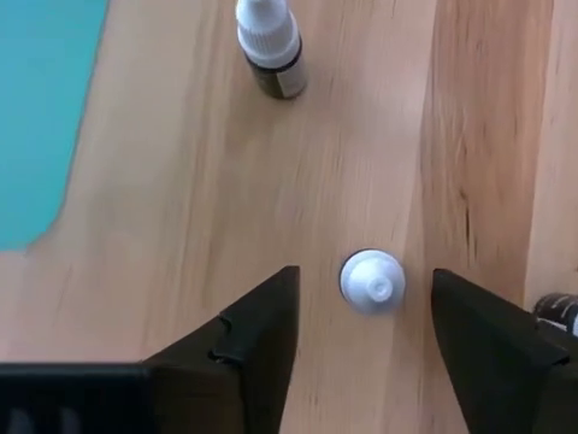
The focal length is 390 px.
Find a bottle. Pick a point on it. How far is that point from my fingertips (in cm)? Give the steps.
Where the fingertips would meet: at (373, 288), depth: about 11.0 cm
Bottle: at (269, 34), depth: about 10.6 cm
Ahead = object depth - fingertip depth = 10.6 - 11.0 = -0.4 cm
Right of the fingertips: about -2.9 cm
Down from the fingertips: about -7.0 cm
Straight-line distance = sqrt(ahead^2 + right^2 + down^2) = sqrt((-0.4)^2 + (-2.9)^2 + (-7.0)^2) = 7.6 cm
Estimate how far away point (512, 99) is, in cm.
14.2
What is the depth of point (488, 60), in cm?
14.3
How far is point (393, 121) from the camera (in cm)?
14.1
